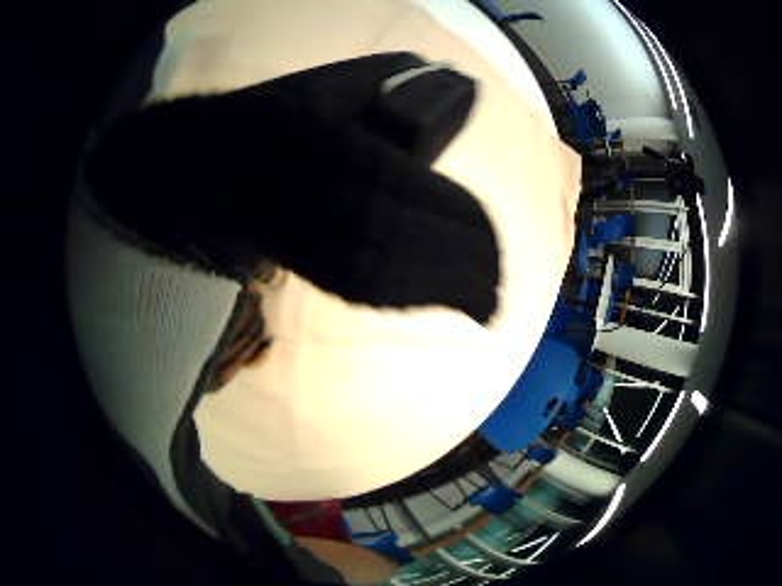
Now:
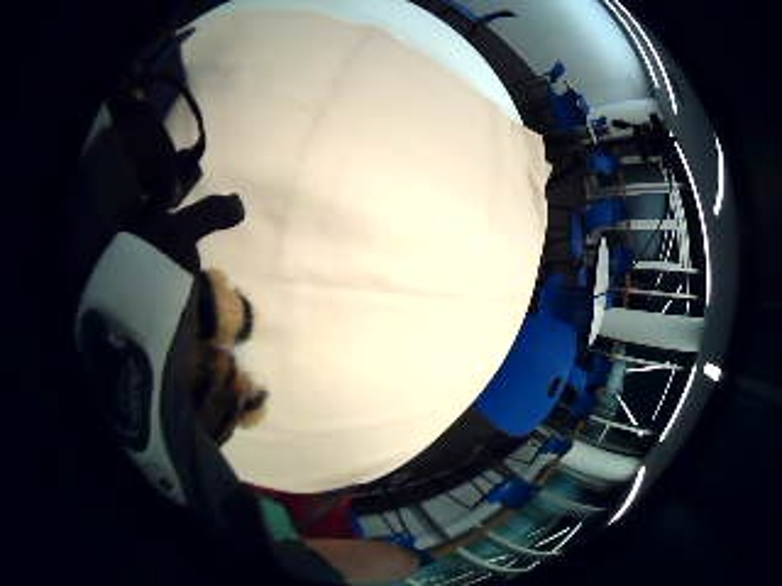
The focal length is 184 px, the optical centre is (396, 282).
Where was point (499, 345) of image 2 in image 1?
[509, 378]
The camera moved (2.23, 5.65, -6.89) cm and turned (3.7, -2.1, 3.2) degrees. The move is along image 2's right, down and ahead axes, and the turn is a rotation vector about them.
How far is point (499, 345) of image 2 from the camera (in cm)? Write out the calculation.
Match in image 1: (509, 378)
Lens distortion: too large to triangulate
Depth ≈ 33.4 cm
